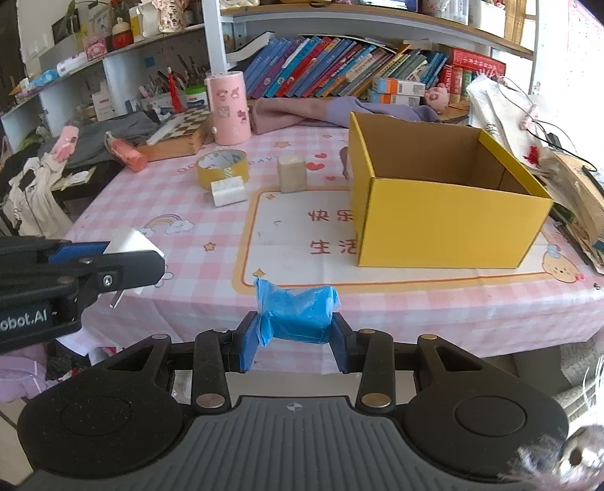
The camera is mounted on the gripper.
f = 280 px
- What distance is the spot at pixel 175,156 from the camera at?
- I'd say 0.570 m.
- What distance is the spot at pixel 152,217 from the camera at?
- I'd say 0.413 m.
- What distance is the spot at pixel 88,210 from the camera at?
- I'd say 0.450 m.
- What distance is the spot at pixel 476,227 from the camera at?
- I'd say 0.258 m.
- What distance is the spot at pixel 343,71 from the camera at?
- I'd say 0.672 m.
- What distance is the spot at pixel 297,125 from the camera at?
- I'd say 0.659 m.
